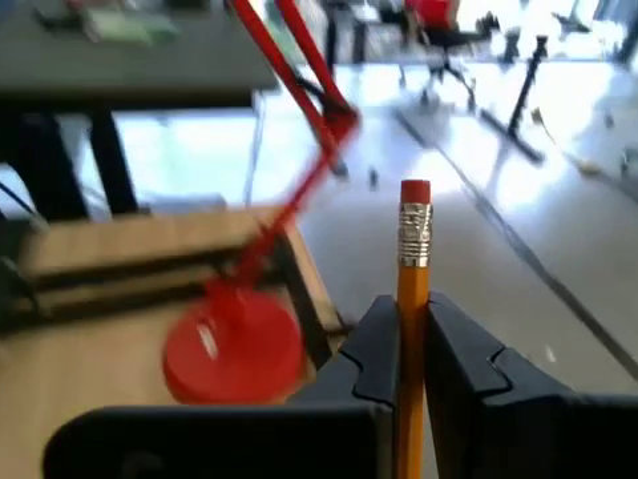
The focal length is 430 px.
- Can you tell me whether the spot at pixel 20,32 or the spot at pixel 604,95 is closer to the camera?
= spot at pixel 20,32
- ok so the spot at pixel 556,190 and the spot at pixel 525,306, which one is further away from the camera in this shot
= spot at pixel 556,190
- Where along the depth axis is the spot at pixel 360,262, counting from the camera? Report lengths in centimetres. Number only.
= 184
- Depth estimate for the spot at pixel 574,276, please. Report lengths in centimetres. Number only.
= 183
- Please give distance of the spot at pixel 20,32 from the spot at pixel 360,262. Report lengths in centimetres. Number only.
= 134
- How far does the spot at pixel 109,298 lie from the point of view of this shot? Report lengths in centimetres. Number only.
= 52
